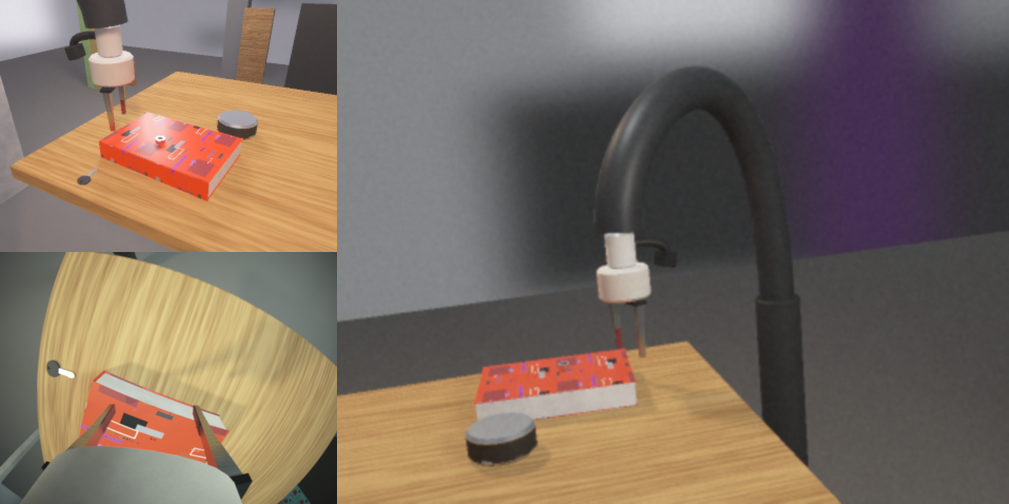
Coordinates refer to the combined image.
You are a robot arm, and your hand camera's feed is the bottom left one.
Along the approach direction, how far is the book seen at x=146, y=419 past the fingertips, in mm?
13 millimeters
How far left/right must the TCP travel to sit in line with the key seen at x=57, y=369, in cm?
12 centimeters to the left
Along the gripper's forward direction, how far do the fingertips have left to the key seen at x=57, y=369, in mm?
40 millimeters
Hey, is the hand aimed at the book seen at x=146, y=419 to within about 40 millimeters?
Yes
